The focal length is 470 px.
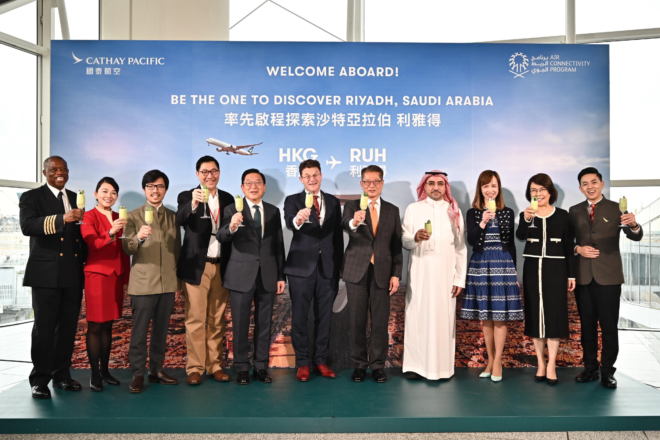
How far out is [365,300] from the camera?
398 cm

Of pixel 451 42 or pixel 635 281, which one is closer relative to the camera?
pixel 451 42

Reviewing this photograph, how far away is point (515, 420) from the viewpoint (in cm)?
317

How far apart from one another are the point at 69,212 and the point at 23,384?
1.68m

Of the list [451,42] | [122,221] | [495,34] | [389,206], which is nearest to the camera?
[122,221]

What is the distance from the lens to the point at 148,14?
18.5 ft

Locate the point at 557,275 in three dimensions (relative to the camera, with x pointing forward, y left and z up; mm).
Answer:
(3919, -1882, -463)

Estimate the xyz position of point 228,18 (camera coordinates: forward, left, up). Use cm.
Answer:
(604, 128, 254)

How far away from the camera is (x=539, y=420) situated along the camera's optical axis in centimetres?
318

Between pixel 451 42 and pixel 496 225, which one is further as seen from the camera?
pixel 451 42

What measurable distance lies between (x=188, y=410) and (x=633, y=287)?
5737 mm

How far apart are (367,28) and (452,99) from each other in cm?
204

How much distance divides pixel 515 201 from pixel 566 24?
2.76 meters

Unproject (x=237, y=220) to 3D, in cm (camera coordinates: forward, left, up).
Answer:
(352, 69, -1)

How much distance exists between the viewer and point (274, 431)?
3.14 metres

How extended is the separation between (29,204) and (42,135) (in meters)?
2.80

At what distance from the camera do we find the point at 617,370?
14.7ft

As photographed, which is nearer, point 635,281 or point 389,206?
point 389,206

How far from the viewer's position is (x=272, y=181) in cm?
455

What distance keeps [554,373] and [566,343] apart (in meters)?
0.76

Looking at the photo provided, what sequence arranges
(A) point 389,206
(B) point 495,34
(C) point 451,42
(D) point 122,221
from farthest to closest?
1. (B) point 495,34
2. (C) point 451,42
3. (A) point 389,206
4. (D) point 122,221

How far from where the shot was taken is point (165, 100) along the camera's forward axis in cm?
454

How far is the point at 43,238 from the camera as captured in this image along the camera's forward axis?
3.54m
